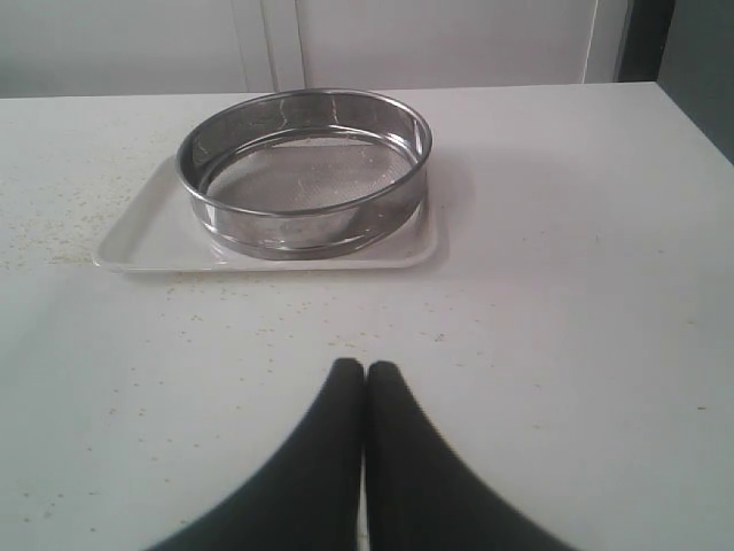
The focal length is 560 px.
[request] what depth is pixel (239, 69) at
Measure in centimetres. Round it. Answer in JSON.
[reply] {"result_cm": 108}
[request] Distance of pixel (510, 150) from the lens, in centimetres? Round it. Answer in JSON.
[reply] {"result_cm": 55}
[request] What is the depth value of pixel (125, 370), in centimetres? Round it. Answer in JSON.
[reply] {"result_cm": 34}
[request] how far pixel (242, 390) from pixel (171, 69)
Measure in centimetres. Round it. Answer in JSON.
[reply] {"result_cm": 93}
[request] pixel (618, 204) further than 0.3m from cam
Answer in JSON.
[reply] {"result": true}
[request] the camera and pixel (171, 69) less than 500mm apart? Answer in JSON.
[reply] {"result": false}
